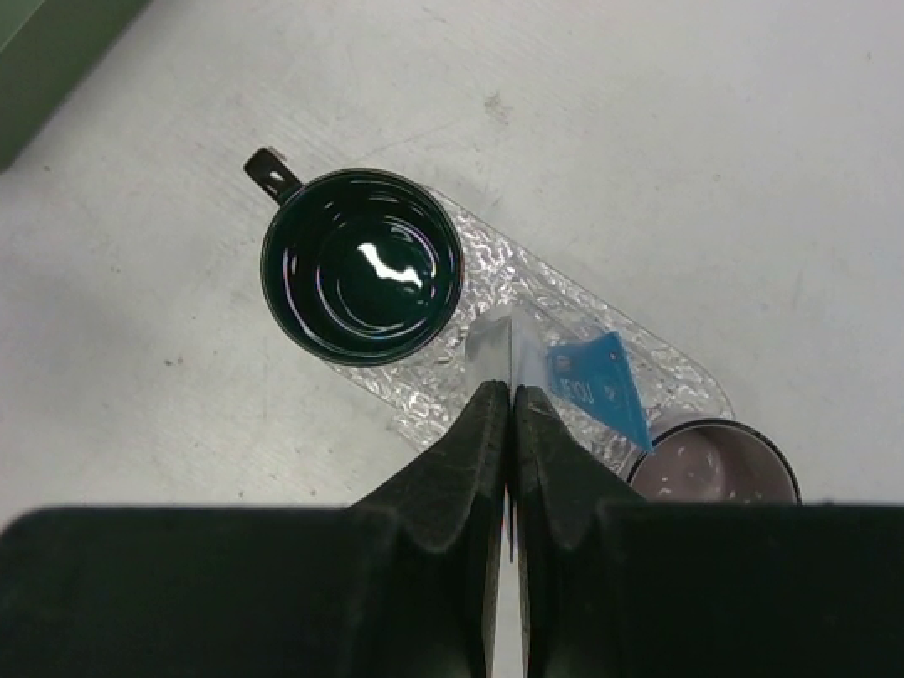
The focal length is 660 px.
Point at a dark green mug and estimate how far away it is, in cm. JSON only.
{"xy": [361, 267], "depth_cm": 36.8}
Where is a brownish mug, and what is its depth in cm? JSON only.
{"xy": [713, 472], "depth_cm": 38.5}
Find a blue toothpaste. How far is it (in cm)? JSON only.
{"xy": [596, 388], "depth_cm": 26.4}
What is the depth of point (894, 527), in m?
0.03
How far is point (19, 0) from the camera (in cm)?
35.6
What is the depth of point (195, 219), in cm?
36.9
